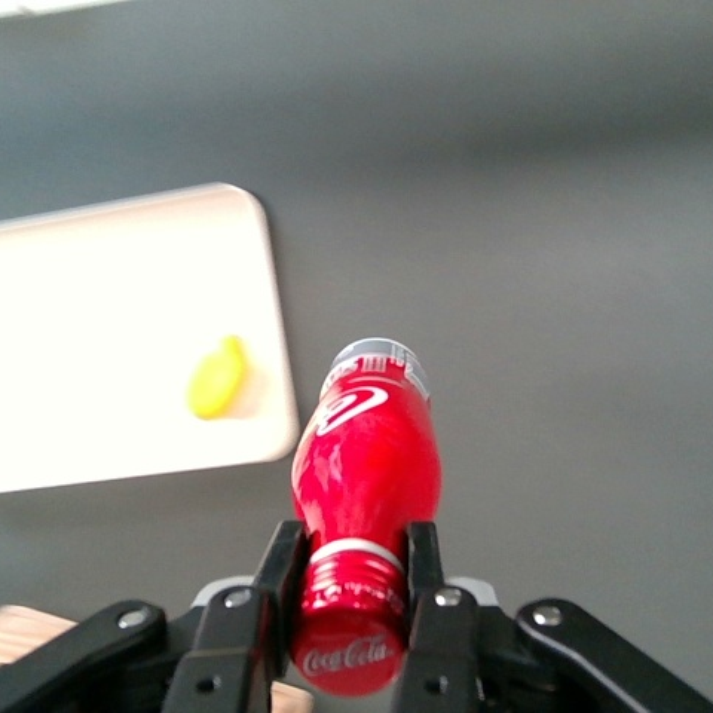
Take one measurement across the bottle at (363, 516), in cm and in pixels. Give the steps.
Real size ≈ 3.7 cm
Edge pixels: (297, 516), (432, 516)
Size in the image = 432 − 297 = 135 px
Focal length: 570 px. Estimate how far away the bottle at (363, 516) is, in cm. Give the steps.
Distance = focal length × real size ÷ size in the image = 570 × 3.7 ÷ 135 = 15.6 cm
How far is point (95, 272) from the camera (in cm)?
56.5
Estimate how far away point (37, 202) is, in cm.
56.6
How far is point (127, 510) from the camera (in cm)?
58.2
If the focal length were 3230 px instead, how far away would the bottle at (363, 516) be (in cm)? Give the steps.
Distance = focal length × real size ÷ size in the image = 3230 × 3.7 ÷ 135 = 88.5 cm
